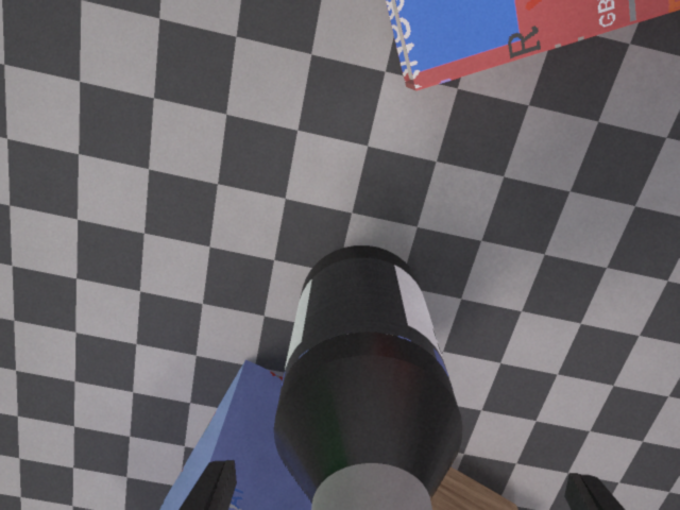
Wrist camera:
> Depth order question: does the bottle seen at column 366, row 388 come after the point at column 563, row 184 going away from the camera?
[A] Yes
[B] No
[B] No
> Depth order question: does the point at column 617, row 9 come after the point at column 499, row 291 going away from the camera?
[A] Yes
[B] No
[B] No
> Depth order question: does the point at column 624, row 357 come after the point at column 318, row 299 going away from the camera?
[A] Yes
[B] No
[A] Yes
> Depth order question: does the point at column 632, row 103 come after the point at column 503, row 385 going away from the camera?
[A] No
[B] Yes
[A] No
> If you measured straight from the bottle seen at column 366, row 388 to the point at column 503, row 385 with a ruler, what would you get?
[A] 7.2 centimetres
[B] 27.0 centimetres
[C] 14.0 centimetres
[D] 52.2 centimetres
[C] 14.0 centimetres
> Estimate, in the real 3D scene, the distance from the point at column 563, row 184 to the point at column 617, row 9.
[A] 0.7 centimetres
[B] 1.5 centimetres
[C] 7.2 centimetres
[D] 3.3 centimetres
[C] 7.2 centimetres
